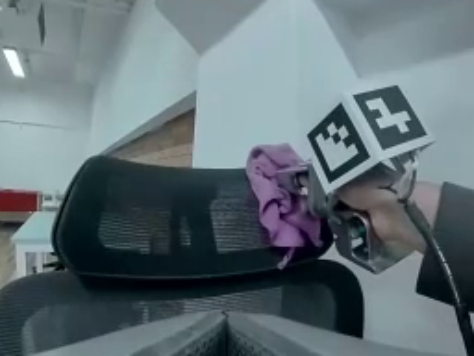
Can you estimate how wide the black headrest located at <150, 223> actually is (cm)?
15.3 cm.
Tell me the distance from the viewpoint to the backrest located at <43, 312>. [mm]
286 mm.
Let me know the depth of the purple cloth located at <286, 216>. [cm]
37.4 cm.
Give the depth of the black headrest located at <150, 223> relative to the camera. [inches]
13.8 in.
